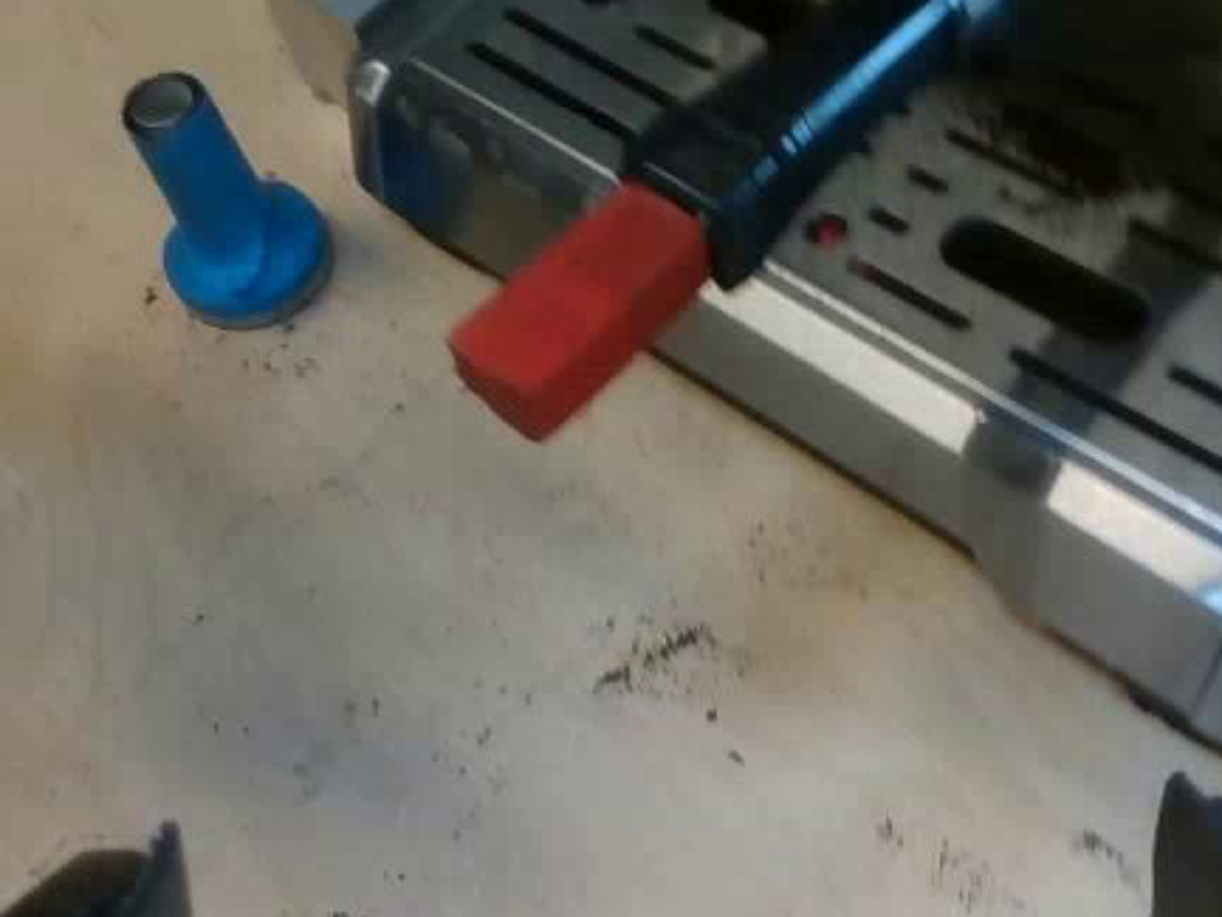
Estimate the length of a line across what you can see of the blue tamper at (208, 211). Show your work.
Real size ≈ 7.3 cm
Edge pixels: (123, 119), (297, 307)
Size in pixels = √((297 − 123)² + (307 − 119)²) = 256 px
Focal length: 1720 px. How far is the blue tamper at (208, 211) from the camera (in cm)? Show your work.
Distance = focal length × real size / size in pixels = 1720 × 7.3 / 256 = 49.0 cm
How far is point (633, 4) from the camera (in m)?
0.495
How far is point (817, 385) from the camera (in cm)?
43.2
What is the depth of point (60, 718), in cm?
47.1
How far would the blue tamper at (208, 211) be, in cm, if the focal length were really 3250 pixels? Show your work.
Distance = focal length × real size / size in pixels = 3250 × 7.3 / 256 = 92.7 cm
